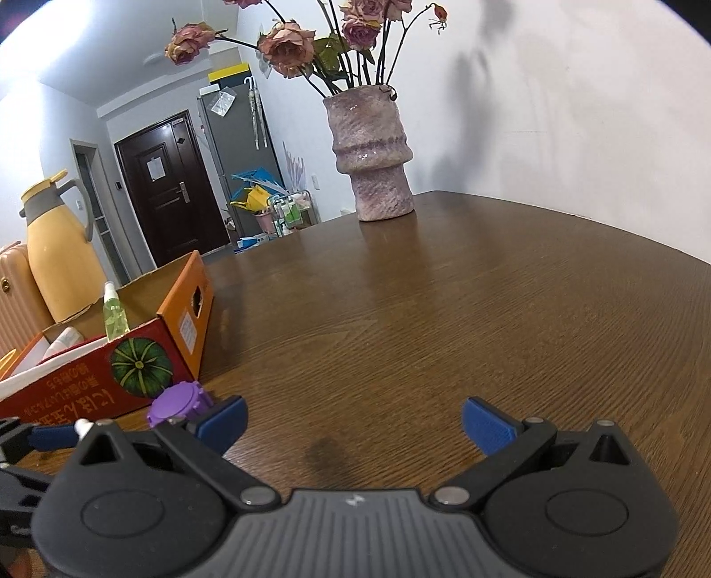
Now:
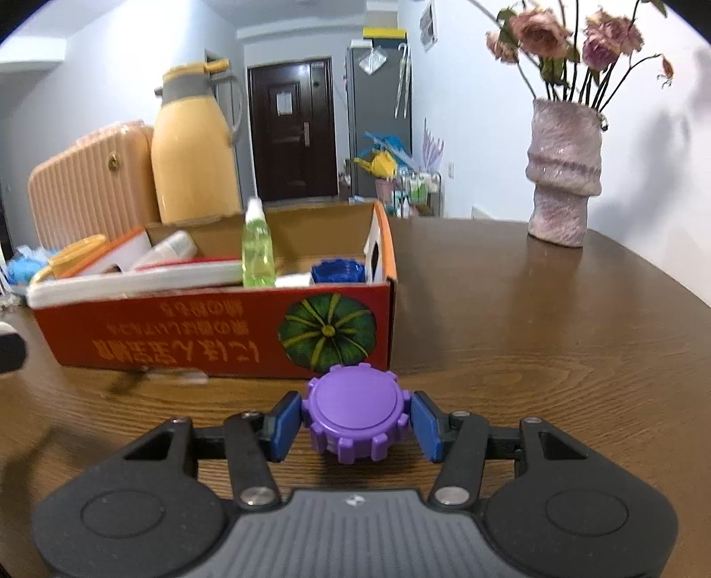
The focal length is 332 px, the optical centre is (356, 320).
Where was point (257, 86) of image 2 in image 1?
[127, 159]
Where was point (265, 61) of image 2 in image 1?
[128, 132]
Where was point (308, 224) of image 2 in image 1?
[152, 288]
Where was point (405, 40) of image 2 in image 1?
[249, 73]
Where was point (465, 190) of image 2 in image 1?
[331, 197]
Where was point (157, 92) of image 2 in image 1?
[21, 214]
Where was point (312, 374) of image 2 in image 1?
[149, 400]
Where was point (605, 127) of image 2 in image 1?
[394, 96]
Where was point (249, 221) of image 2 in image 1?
[106, 302]
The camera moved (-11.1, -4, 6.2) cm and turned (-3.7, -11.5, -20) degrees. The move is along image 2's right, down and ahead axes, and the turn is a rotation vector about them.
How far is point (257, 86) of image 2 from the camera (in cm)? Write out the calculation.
In image 1: (127, 159)
Lens distortion: too large to triangulate
Estimated depth: about 361.0 cm
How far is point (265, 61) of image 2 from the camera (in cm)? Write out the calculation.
In image 1: (128, 132)
Lens distortion: too large to triangulate
Estimated depth: about 338.7 cm
